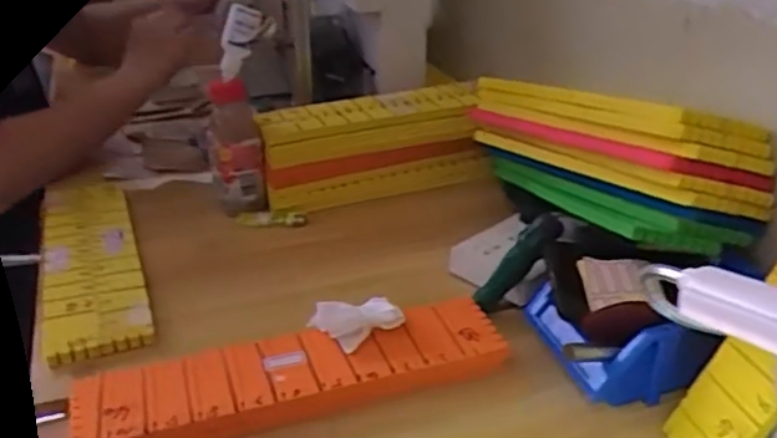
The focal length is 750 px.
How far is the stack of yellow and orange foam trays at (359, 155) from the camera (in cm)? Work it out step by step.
Endpoints: (265, 165), (474, 132)
Real span ≈ 26.8 cm
Apparent span = √((474 − 265)² + (165 − 132)²) = 212 px
Depth = focal length × real span ÷ apparent span = 750 × 26.8 ÷ 212 = 94.8 cm
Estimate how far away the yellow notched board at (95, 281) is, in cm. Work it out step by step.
Endpoints: (64, 180), (106, 356)
Real span ≈ 19.8 cm
Apparent span = √((106 − 64)² + (356 − 180)²) = 181 px
Depth = focal length × real span ÷ apparent span = 750 × 19.8 ÷ 181 = 82.0 cm
